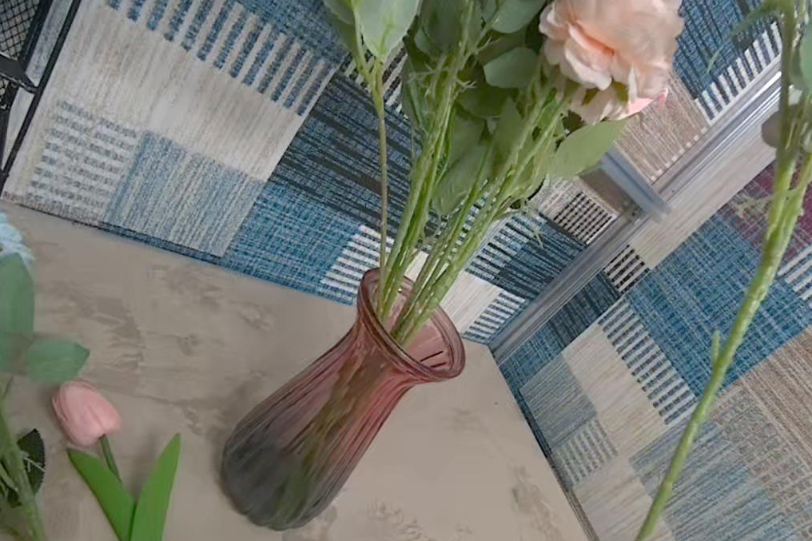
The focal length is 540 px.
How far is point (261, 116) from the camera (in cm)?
54.1
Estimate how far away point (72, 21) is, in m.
0.418
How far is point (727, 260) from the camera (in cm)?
80.0
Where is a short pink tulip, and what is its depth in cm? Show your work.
Pixel: (89, 418)
Opposite edges: (69, 382), (99, 438)
Size in the image = sqrt((99 - 69)**2 + (438 - 382)**2) = 64 px
Physical size ~ 4.4 cm
Distance = focal length * physical size / size in the image = 540 * 4.4 / 64 = 37.1 cm
